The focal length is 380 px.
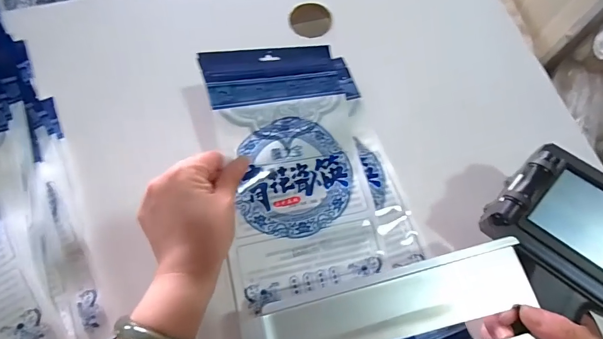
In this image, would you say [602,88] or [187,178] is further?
[602,88]

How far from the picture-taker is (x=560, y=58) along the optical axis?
1010 millimetres

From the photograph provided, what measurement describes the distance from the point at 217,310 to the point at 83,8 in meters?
0.380

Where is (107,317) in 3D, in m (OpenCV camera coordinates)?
(-0.173, 0.132, 0.338)

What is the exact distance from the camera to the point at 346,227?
376 mm

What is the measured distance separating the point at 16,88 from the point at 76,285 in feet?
0.679

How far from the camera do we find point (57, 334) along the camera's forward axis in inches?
12.75

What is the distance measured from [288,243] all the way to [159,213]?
0.406 ft

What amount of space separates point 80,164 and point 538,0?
1.182 m

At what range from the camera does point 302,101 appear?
0.388m

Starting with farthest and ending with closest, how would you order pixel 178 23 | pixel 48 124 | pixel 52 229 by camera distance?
pixel 178 23, pixel 48 124, pixel 52 229

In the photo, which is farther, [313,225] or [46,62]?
[46,62]

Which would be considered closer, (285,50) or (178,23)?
(285,50)

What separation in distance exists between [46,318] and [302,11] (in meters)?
0.428

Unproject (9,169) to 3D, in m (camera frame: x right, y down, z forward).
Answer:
(-0.277, 0.000, 0.360)

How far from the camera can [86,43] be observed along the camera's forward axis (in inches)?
17.71

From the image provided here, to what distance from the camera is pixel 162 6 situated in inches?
19.26

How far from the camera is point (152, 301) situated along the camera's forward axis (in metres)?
0.283

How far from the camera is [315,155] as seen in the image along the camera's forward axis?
1.325 ft

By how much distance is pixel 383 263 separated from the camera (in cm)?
37.1

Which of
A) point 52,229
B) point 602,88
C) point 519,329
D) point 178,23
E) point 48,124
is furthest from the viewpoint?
point 602,88

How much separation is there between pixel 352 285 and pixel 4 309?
0.302 m

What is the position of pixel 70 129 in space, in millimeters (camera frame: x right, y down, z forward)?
(-251, -43, 412)
